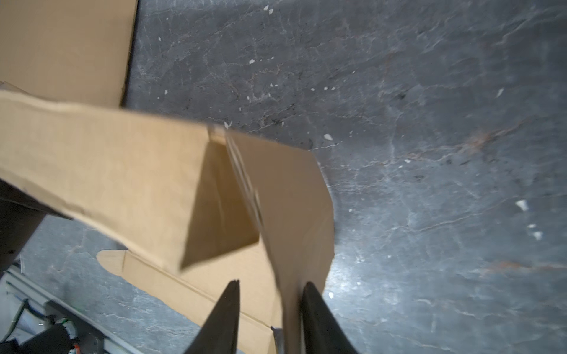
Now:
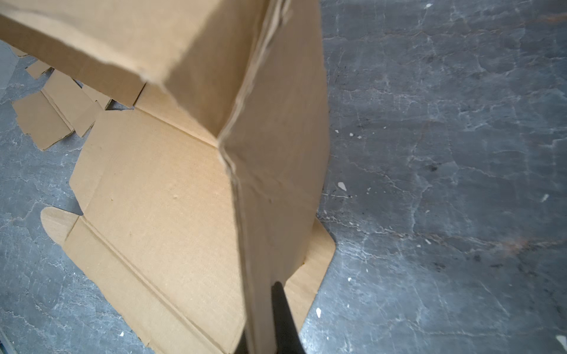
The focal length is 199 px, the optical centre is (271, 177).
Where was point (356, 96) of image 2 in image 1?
[322, 50]
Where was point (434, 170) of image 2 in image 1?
[403, 97]
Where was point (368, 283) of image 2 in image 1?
[366, 208]
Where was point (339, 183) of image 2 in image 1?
[325, 135]
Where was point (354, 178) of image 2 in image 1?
[337, 127]
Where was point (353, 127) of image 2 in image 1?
[325, 81]
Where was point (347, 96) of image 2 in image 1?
[314, 53]
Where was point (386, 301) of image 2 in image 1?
[382, 217]
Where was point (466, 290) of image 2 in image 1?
[443, 189]
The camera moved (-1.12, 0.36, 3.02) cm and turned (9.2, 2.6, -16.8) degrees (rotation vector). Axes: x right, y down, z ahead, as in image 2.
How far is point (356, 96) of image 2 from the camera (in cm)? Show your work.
In image 1: (322, 50)
Lens distortion: small, but non-square pixels can throw off triangulation
Estimated depth ≈ 19.2 cm
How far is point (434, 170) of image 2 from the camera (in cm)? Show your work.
In image 1: (403, 97)
Lens distortion: small
Without the rotation = (403, 97) rotated by (-9.2, -2.6, 16.8) degrees = (398, 170)
Parallax in x = 398 - 434 = -36 px
Pixels from centre = 398 - 271 = 127 px
Depth = (focal length × move right - pixels from centre × move ahead) / parallax = (199 × (-1.12) - 127 × 3.02) / (-36) = (-222.88 - 383.54) / (-36) = -606.42 / (-36) = 16.8 cm
